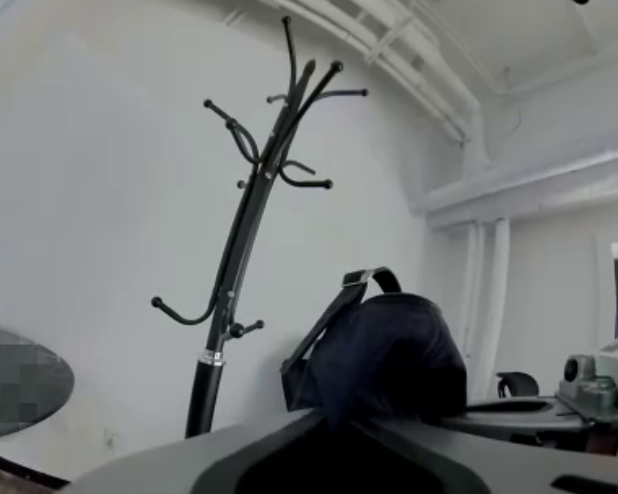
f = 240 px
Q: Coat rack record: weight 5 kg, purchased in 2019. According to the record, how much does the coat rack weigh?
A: The coat rack weighs 5 kg.
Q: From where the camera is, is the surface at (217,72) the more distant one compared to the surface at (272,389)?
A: Yes.
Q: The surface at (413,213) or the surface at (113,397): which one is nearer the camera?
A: surface at (113,397)
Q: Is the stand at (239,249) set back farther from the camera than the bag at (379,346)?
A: Yes.
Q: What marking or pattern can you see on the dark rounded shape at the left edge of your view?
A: It has a patch of blocky, pixel-like squares in shades of grey.
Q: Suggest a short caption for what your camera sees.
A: Coat rack against a white wall
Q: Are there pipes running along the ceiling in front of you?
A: Yes, there are pale pipes running along the ceiling.
